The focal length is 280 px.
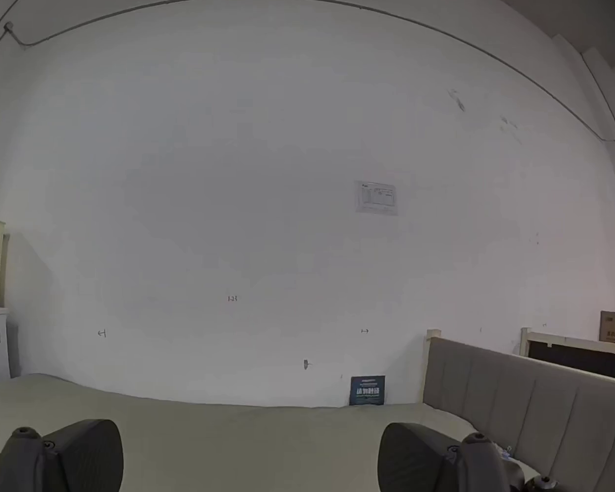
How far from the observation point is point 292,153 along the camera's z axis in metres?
1.316

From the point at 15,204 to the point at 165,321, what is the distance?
1.248 m

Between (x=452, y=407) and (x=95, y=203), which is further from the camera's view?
(x=95, y=203)

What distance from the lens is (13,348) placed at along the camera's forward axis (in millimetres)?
853

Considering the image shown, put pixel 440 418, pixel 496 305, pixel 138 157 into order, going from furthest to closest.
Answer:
pixel 496 305
pixel 138 157
pixel 440 418

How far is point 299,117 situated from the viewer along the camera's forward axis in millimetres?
1362

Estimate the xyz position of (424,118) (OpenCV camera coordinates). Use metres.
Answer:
(0.716, -0.776, 1.515)

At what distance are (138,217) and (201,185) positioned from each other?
0.334 metres

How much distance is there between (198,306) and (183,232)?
338mm

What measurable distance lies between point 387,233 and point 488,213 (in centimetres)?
74.4

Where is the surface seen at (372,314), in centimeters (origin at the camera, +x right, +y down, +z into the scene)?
(30.3, 30.0, 124.0)

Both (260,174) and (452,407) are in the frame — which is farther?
(260,174)

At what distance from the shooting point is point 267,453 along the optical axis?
0.638 metres

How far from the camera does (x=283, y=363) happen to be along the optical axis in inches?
44.25

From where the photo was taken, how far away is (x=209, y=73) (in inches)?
53.09

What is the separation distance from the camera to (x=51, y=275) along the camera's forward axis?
39.12 inches

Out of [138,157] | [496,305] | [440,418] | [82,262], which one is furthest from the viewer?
[496,305]

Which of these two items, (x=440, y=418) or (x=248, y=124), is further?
(x=248, y=124)

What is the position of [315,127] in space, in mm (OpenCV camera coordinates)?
(58, -604, 1365)

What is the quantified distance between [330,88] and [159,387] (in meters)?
1.757

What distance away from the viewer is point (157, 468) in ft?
1.520

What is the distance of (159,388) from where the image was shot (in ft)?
3.260

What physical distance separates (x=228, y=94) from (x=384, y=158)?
0.864 meters
